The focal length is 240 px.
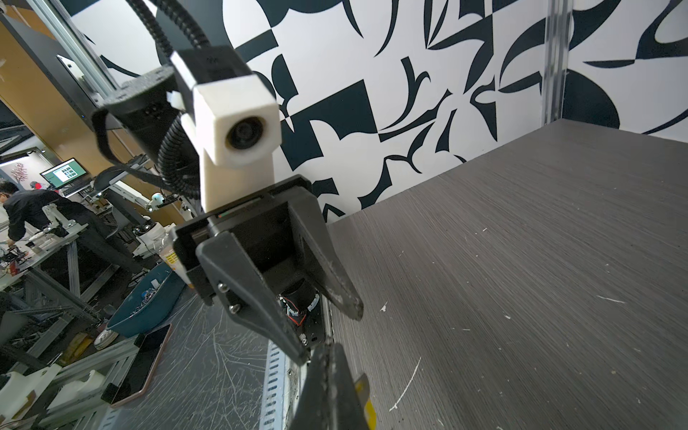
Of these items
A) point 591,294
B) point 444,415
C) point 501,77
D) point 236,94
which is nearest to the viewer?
point 236,94

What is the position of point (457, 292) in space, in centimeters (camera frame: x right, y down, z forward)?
(21.2, 11.5, 39.4)

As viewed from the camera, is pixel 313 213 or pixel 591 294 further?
pixel 591 294

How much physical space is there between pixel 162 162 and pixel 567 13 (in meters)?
0.887

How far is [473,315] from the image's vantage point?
357 mm

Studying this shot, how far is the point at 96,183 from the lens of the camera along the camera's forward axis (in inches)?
24.78

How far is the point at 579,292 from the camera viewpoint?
325mm

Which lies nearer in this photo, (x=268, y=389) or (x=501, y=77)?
(x=268, y=389)

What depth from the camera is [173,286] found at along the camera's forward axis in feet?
2.322

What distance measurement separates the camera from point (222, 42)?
1.779 feet

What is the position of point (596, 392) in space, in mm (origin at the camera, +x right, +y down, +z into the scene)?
(281, 170, 251)

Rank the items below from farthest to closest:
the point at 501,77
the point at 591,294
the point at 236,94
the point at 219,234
the point at 501,77, the point at 591,294, the point at 219,234, the point at 236,94

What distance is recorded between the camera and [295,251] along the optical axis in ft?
0.640

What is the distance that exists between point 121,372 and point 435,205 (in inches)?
32.49

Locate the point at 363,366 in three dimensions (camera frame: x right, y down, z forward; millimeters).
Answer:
(53, 212, 366)

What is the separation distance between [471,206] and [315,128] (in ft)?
1.386

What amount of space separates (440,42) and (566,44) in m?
0.312

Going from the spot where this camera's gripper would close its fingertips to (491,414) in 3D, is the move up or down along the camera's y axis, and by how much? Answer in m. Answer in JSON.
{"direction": "down", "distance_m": 0.157}

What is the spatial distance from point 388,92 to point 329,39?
0.188m

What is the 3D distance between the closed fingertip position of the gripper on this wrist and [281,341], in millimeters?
39

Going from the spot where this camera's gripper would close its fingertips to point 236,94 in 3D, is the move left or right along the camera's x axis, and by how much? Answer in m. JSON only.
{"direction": "left", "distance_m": 0.039}

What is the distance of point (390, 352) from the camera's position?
1.195 feet

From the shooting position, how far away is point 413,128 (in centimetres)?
68.2

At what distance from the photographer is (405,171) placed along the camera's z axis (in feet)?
2.424

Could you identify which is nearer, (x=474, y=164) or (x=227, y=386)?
(x=227, y=386)

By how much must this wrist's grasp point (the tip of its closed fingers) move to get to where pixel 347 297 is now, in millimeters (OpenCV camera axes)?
(12, -8, 42)

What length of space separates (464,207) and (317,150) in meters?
0.398
